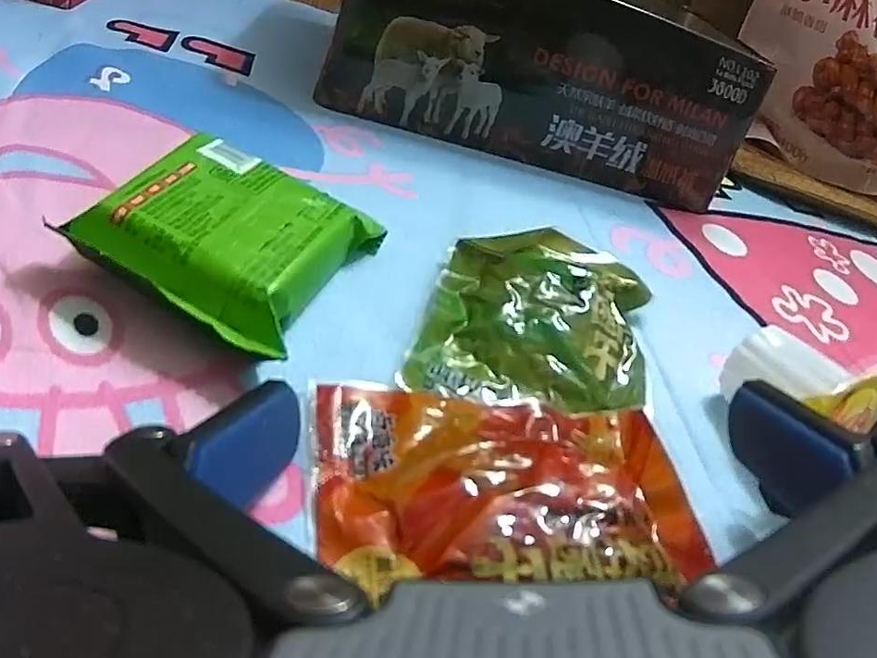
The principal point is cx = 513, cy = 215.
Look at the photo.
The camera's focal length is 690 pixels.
What is the 3D position of the green packet relative to the camera, given as x, y, z in mm with axes x right, y down, z forward?
(-76, 0, 162)
